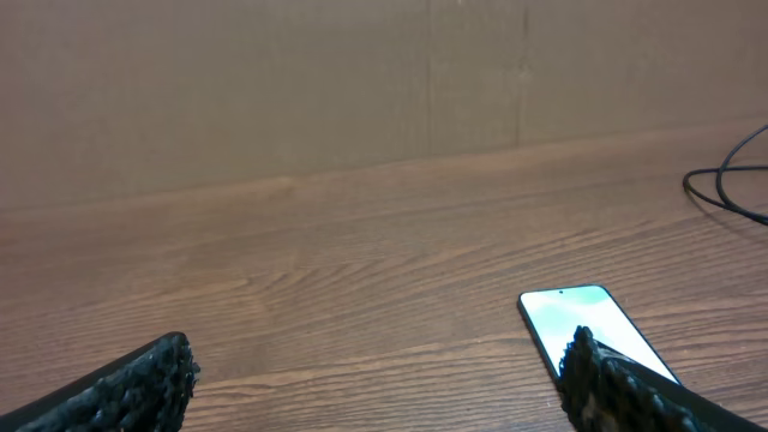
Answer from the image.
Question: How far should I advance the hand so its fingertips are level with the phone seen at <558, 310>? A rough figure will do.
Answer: 18 cm

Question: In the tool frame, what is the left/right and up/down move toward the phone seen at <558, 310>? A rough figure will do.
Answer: Right: 14 cm, then down: 13 cm

